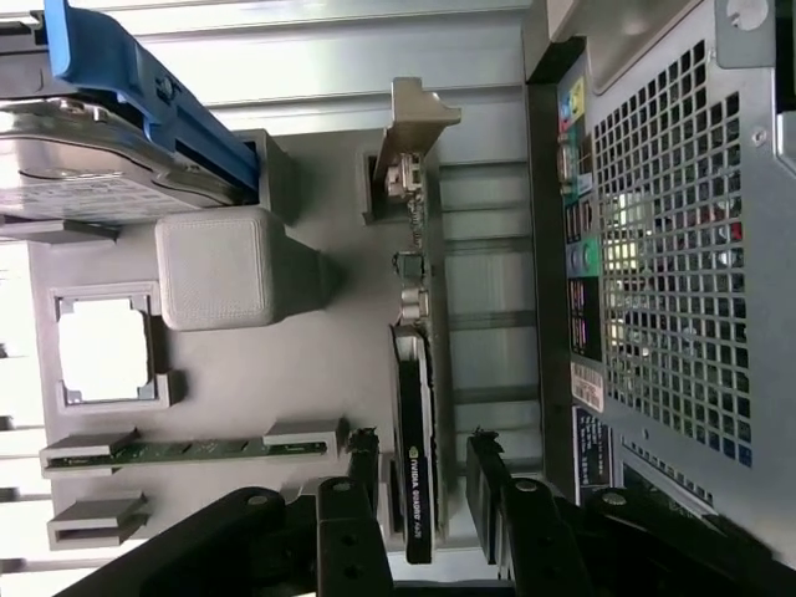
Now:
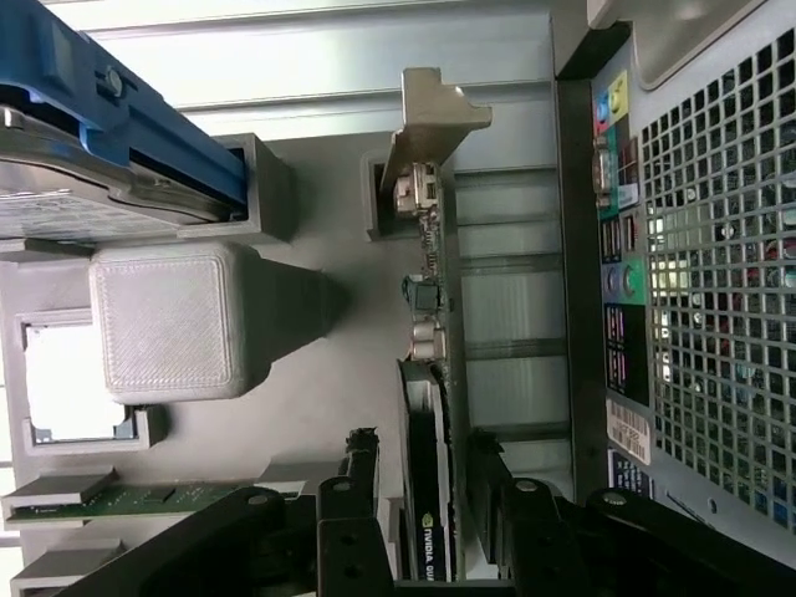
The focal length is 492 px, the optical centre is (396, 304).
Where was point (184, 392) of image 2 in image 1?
[227, 321]
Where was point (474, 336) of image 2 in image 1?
[457, 309]
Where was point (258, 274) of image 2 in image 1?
[280, 236]
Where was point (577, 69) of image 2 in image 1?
[544, 74]
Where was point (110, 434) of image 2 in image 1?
[134, 395]
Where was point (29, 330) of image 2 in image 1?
[61, 303]
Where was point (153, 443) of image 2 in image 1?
[172, 403]
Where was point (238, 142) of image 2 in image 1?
[250, 136]
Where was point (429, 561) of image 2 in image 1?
[415, 487]
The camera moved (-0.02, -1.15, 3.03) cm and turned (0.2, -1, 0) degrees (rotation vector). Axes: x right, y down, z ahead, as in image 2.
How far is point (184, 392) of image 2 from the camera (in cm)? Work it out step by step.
Match in image 1: (227, 321)
Lens distortion: small
Corrected for the turn = (227, 321) rotated by (-0.2, 1, 0) degrees = (237, 323)
Disparity in y = 323 - 392 = -69 px
Pixels from centre = 323 - 304 = 19 px
Depth = (focal length × move down - pixels from centre × move ahead) / disparity = (492 × (-1.15) - 19 × 3.03) / (-69) = (-565.8 - 57.57) / (-69) = -623.37 / (-69) = 9.0 cm
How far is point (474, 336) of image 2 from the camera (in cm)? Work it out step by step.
Match in image 1: (457, 309)
Lens distortion: small
Corrected for the turn = (457, 309) rotated by (-0.2, 1, 0) degrees = (466, 311)
Disparity in y = 311 - 336 = -25 px
Pixels from centre = 311 - 304 = 7 px
Depth = (focal length × move down - pixels from centre × move ahead) / disparity = (492 × (-1.15) - 7 × 3.03) / (-25) = (-565.8 - 21.21) / (-25) = -587.01 / (-25) = 23.5 cm
